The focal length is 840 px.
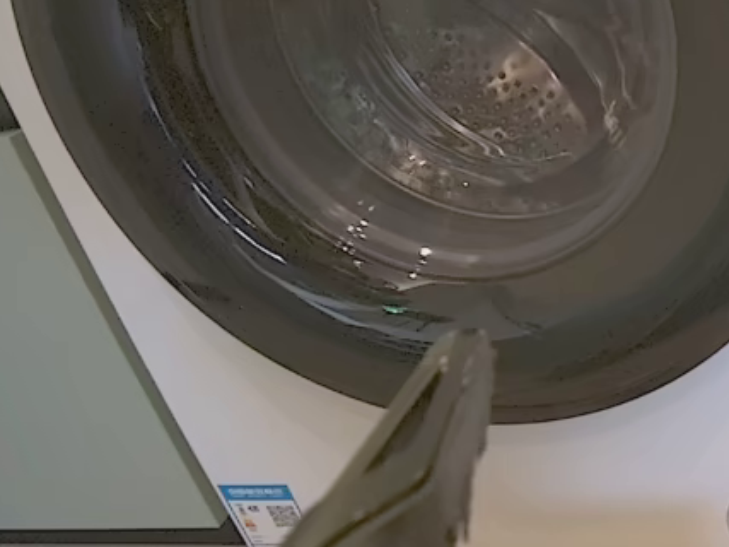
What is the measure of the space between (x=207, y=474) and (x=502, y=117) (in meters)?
0.424

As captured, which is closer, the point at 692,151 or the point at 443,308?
the point at 692,151

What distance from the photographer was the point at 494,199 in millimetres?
566

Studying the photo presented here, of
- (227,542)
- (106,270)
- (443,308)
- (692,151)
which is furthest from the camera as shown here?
(227,542)

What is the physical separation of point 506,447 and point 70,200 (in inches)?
13.90

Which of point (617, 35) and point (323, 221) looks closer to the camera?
point (617, 35)

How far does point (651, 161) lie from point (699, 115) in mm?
46

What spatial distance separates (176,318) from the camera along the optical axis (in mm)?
701

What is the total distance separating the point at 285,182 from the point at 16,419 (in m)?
0.391

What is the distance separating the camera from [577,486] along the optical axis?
65.1 centimetres

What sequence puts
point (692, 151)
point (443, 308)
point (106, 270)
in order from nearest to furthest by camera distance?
point (692, 151), point (443, 308), point (106, 270)

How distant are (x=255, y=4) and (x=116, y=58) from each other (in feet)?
0.291

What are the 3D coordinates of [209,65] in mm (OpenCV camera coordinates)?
(-93, -131, 579)

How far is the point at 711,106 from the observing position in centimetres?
43.9

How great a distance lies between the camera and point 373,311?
609mm

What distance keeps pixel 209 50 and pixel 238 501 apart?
0.402 metres

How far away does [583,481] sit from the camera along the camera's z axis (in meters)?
0.647

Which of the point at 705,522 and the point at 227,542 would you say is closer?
the point at 705,522

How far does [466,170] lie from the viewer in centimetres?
56.7

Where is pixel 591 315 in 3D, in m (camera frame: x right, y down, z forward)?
(0.141, 0.029, 0.535)

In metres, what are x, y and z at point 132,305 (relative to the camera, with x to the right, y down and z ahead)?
(-0.162, 0.022, 0.712)

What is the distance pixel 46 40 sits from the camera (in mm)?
575

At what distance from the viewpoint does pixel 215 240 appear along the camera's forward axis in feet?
2.046
